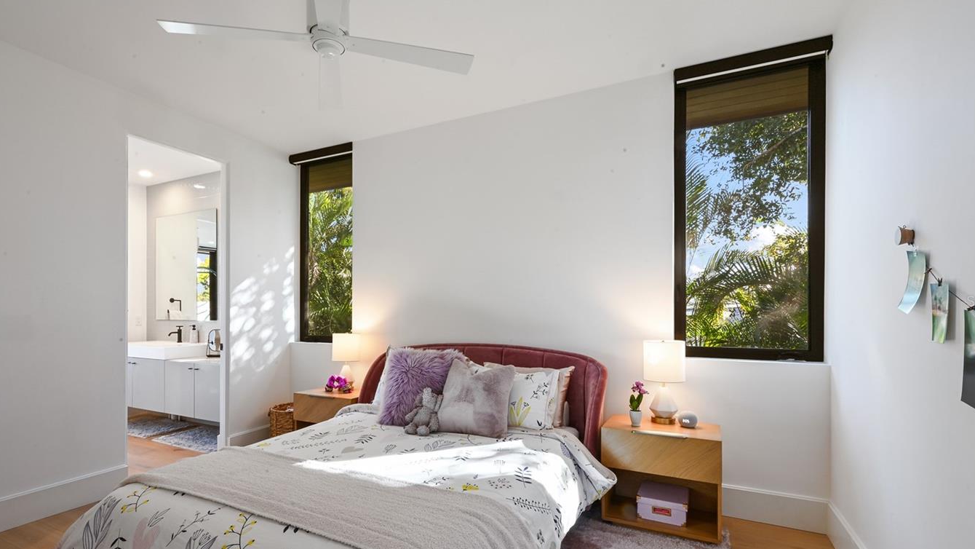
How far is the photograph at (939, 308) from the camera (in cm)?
132.5
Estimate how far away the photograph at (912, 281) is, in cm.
148.2
